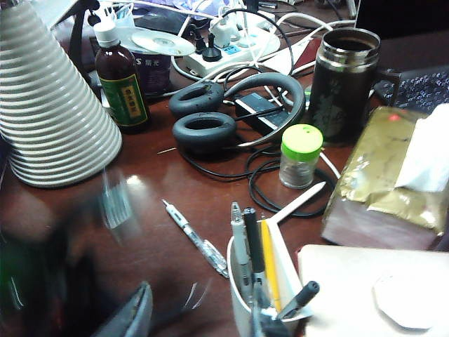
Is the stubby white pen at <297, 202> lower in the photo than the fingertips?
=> no
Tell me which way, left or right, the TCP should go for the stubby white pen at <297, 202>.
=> right
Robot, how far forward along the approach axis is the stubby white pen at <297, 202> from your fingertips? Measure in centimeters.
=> 27.4
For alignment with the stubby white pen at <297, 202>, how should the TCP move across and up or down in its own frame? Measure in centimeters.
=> 9.4 to the right / 17.7 down
